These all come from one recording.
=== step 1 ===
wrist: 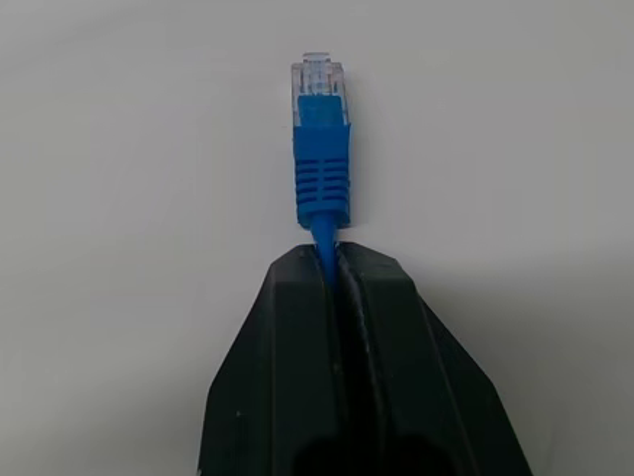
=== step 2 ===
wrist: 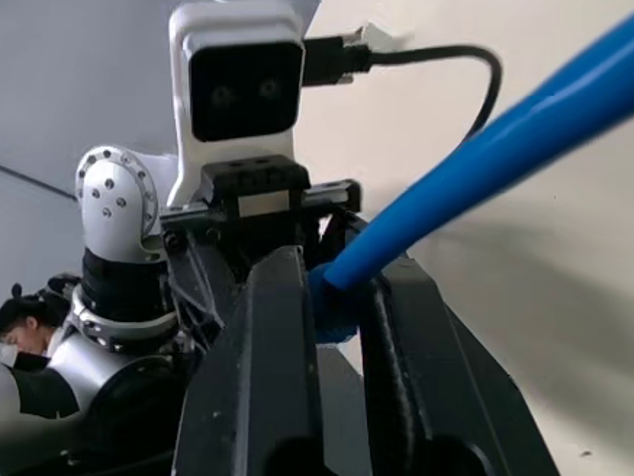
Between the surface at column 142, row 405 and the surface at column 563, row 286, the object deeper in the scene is the surface at column 142, row 405.
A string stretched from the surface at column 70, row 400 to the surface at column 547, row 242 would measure 267 mm.
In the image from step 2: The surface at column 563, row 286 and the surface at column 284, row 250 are 183 mm apart.
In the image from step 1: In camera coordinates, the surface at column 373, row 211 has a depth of 112 mm.
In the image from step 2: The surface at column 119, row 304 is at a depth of 322 mm.
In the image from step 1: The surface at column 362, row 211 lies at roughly 112 mm from the camera.
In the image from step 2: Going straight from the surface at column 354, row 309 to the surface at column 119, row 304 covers 266 mm.
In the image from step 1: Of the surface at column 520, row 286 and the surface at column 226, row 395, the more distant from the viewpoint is the surface at column 520, row 286.
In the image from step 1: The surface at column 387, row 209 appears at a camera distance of 112 mm.
